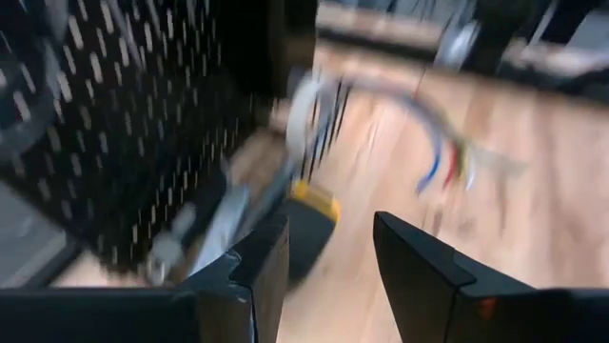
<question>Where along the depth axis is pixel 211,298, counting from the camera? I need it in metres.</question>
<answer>0.039 meters.</answer>
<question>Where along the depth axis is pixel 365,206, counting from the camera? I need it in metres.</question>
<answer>0.389 meters.</answer>
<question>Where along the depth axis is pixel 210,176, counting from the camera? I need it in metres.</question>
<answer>0.347 meters.</answer>
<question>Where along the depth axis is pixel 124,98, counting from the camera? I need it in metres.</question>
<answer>0.235 meters.</answer>
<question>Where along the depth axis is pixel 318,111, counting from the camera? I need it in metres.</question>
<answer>0.356 meters.</answer>
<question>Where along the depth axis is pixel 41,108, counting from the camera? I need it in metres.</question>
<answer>0.183 meters.</answer>
